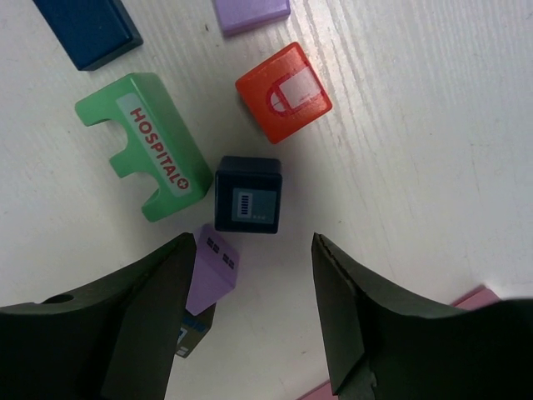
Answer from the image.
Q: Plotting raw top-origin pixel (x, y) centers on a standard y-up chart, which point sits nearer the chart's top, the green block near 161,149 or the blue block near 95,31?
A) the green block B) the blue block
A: A) the green block
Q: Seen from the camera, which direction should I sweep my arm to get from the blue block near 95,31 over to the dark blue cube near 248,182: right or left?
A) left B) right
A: B) right
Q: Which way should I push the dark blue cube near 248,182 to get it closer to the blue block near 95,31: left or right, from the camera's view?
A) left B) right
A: A) left
